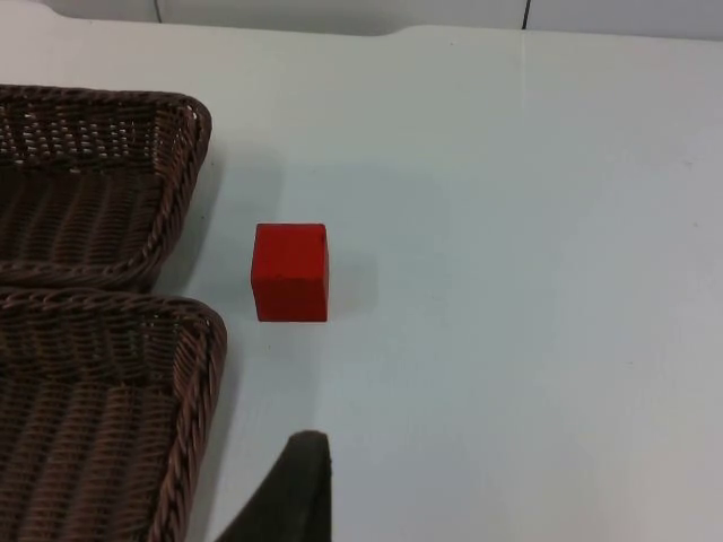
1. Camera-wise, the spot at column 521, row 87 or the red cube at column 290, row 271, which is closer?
The red cube at column 290, row 271
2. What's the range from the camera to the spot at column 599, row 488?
403 mm
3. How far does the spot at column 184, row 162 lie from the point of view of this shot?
492 mm
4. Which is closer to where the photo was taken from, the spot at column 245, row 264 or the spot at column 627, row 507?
The spot at column 627, row 507
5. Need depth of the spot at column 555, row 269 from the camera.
513 mm
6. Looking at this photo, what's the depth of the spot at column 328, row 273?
482 mm
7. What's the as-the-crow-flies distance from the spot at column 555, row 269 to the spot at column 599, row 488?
171 mm
